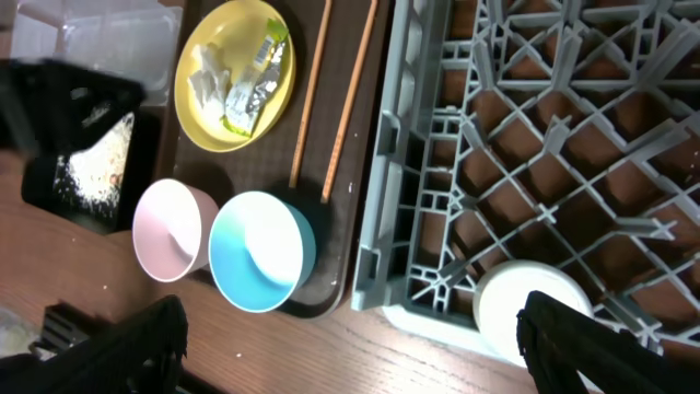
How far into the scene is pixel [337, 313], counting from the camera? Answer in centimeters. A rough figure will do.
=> 36 cm
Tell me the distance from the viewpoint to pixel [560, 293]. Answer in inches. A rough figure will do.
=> 8 in
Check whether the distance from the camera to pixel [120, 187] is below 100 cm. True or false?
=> true
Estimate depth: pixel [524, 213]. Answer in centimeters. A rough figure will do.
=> 29 cm
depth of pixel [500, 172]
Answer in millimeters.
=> 298 mm
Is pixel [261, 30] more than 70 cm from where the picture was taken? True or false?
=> false
